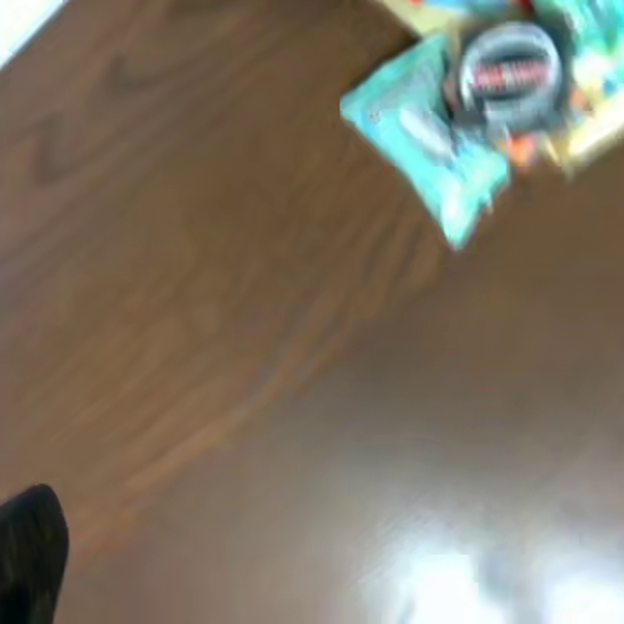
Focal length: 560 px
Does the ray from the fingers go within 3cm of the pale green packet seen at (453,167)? No
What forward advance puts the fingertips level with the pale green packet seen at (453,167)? 0.297m
